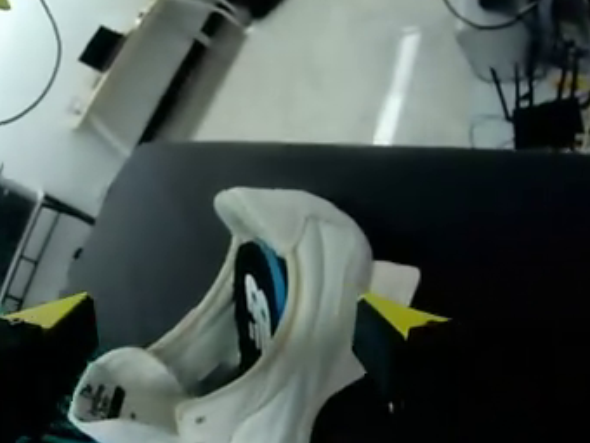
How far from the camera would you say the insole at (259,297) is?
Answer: 19.2cm
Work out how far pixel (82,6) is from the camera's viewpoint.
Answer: 221.7cm
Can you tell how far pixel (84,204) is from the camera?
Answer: 265.2cm
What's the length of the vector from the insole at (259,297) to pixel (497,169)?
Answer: 16.4cm
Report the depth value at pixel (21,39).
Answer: 197.2cm
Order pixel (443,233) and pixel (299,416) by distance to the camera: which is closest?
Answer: pixel (299,416)
